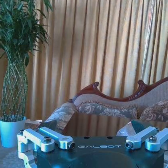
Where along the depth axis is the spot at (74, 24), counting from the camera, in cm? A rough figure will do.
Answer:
253
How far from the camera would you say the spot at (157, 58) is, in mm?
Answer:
2480
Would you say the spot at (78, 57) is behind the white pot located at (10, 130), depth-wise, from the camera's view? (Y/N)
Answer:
Y
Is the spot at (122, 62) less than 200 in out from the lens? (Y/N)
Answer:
Y
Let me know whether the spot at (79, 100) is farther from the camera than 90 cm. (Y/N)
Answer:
Y
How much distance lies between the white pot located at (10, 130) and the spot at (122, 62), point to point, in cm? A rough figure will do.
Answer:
186
